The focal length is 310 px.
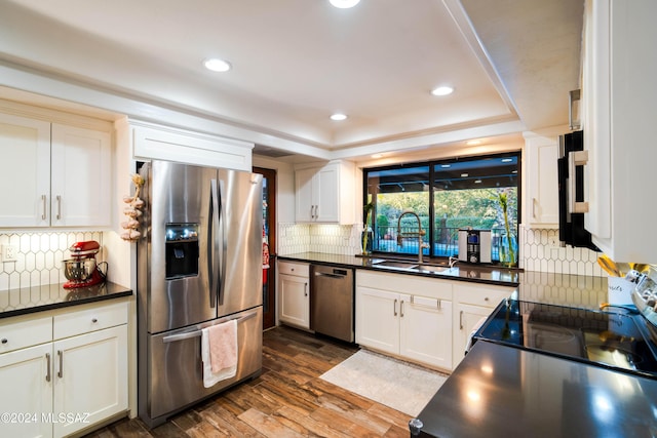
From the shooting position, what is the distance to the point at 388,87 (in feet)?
8.20

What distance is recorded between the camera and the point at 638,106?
23.3 inches

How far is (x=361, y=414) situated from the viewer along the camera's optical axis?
2299 mm

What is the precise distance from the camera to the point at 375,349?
10.8 ft

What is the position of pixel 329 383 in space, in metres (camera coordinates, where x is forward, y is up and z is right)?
(2.74, -1.45, 0.00)

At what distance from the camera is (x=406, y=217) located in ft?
12.6

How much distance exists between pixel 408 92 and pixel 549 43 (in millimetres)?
1341

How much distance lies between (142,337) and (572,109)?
285cm

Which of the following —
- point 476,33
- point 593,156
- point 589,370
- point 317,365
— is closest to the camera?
point 593,156

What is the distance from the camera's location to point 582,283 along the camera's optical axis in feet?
7.97

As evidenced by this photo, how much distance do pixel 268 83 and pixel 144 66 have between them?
85cm

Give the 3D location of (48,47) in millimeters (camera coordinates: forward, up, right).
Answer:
(1771, 977, -1595)

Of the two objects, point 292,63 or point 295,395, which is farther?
point 295,395

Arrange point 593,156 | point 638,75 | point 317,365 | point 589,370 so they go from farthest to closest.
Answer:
point 317,365
point 589,370
point 593,156
point 638,75

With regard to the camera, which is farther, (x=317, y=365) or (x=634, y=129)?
(x=317, y=365)

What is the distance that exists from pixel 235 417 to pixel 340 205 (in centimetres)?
243

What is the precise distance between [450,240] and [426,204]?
0.50 m

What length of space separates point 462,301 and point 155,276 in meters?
2.45

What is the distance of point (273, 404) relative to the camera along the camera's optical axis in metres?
2.44

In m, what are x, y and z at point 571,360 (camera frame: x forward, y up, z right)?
(1.16, -0.53, 0.90)

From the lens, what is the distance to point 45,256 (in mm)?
2314

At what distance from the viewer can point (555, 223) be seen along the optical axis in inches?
100
